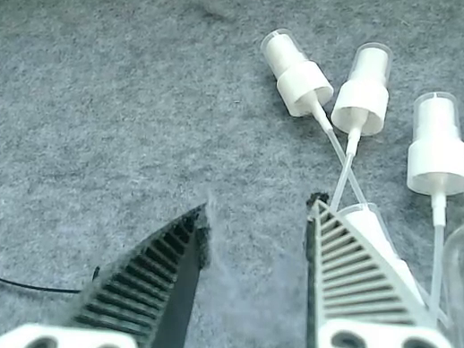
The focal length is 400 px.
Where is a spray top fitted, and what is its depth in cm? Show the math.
Position in the image: (302, 82)
Opposite edges: (276, 79), (313, 61)
Apparent size = √((313 − 276)² + (79 − 61)²) = 41 px
Real size ≈ 1.9 cm
Distance from the camera = focal length × real size ÷ apparent size = 400 × 1.9 ÷ 41 = 18.5 cm
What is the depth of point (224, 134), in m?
0.207
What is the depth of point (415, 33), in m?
0.210
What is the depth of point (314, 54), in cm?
21.7
